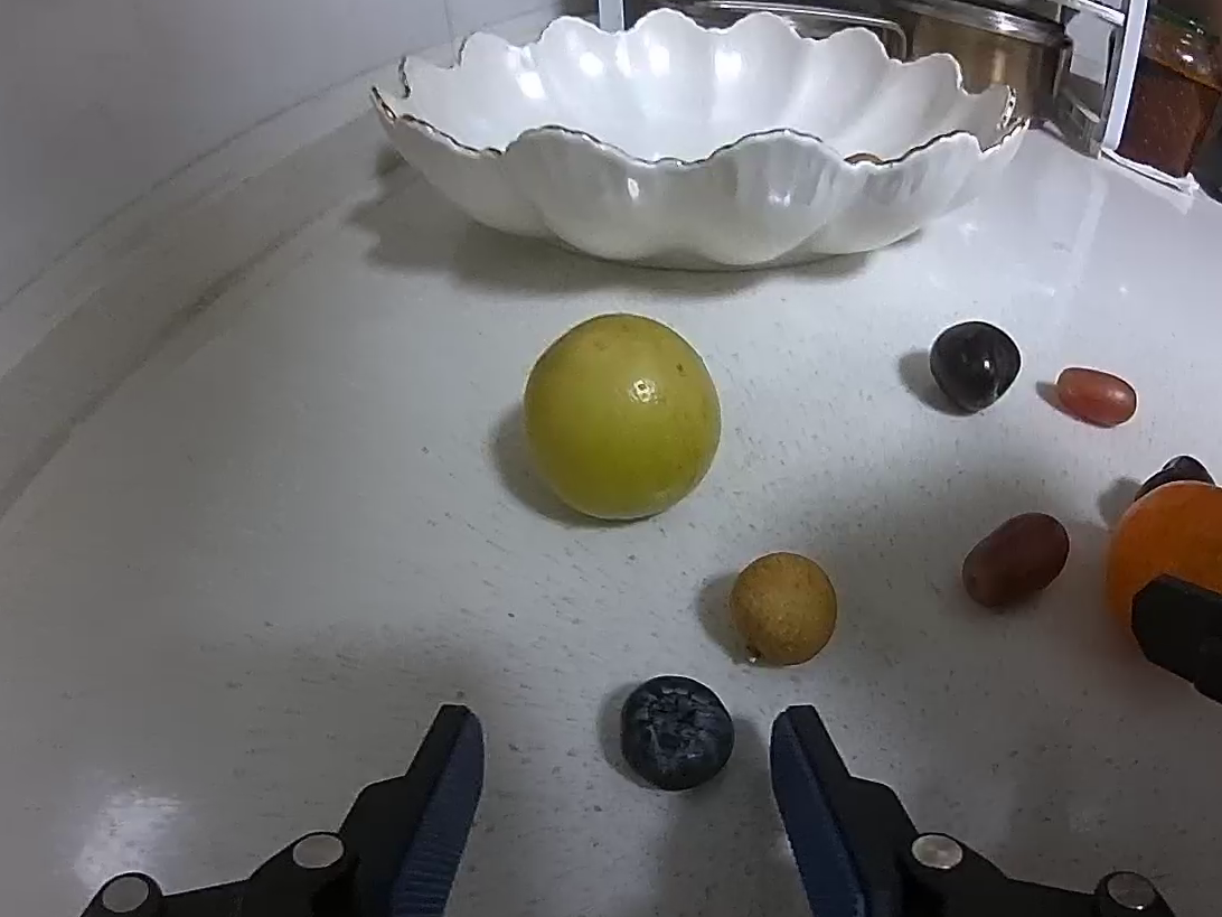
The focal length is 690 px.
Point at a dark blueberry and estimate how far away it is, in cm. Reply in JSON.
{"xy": [674, 721], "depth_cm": 12.3}
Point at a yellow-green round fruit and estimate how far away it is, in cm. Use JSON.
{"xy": [618, 402], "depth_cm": 14.3}
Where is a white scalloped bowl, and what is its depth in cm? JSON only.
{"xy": [748, 144], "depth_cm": 15.8}
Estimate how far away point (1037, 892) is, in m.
0.062
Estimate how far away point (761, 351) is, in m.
0.212
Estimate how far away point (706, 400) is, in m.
0.155
